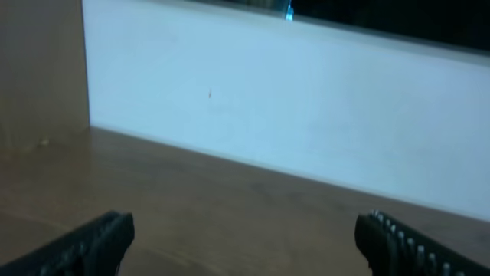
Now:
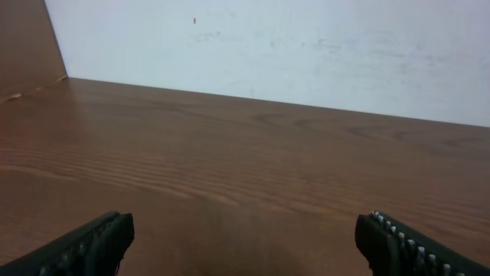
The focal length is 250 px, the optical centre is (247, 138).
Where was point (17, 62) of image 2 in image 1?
[53, 114]
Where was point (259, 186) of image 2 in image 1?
[249, 259]
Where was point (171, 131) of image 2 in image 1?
[176, 193]
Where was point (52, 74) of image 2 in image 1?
[78, 124]
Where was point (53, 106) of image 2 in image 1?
[75, 155]
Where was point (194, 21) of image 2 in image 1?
[209, 96]
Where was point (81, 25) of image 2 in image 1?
[112, 87]
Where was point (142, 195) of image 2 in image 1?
[144, 258]
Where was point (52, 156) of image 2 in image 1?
[70, 208]
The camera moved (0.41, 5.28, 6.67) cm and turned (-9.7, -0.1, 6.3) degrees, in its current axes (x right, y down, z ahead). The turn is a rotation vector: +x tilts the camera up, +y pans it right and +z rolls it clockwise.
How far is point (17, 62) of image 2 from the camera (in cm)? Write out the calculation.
Same point in image 1: (53, 114)
Lens distortion: small
With the camera's turn undone = (53, 114) rotated by (9.7, 0.1, -6.3) degrees = (45, 93)
Parallax in y = 93 - 62 = 31 px
Pixels from centre = 93 - 138 = -45 px
Depth = (focal length × move down - pixels from centre × move ahead) / parallax = (250 × 5.28 - (-45) × 6.67) / 31 = (1320 - (-300.15)) / 31 = 1620.15 / 31 = 52.3 cm
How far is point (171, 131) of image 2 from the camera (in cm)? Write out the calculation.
Same point in image 1: (176, 193)
Lens distortion: small
With the camera's turn undone = (176, 193) rotated by (9.7, 0.1, -6.3) degrees = (182, 157)
Parallax in y = 157 - 131 = 26 px
Pixels from centre = 157 - 138 = 19 px
Depth = (focal length × move down - pixels from centre × move ahead) / parallax = (250 × 5.28 - 19 × 6.67) / 26 = (1320 - 126.73) / 26 = 1193.27 / 26 = 45.9 cm
